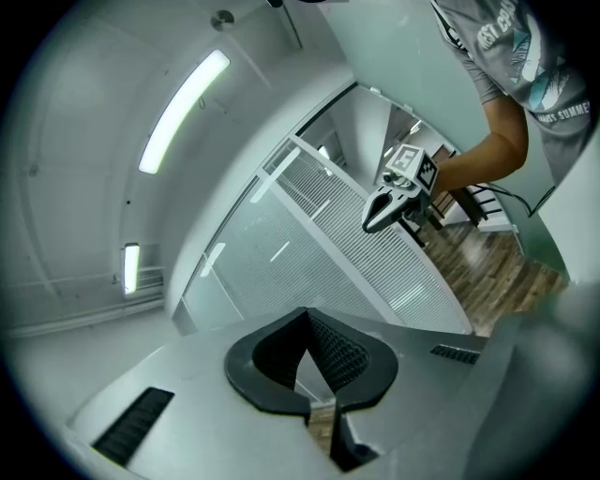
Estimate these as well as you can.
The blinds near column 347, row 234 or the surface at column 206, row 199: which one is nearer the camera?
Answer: The blinds near column 347, row 234
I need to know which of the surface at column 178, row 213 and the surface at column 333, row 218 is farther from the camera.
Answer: The surface at column 178, row 213
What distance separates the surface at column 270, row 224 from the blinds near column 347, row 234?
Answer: 0.69m
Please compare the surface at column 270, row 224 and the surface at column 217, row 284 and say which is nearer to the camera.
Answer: The surface at column 270, row 224
